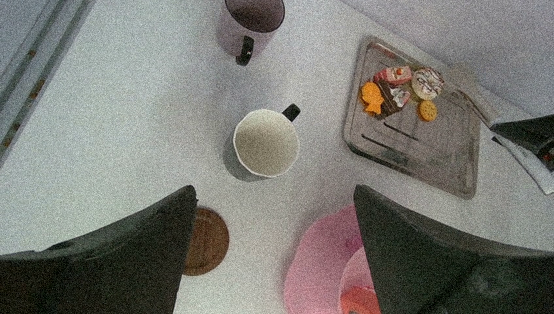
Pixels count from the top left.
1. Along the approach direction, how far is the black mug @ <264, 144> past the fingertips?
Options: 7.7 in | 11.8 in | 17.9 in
7.7 in
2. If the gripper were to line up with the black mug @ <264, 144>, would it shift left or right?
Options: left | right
left
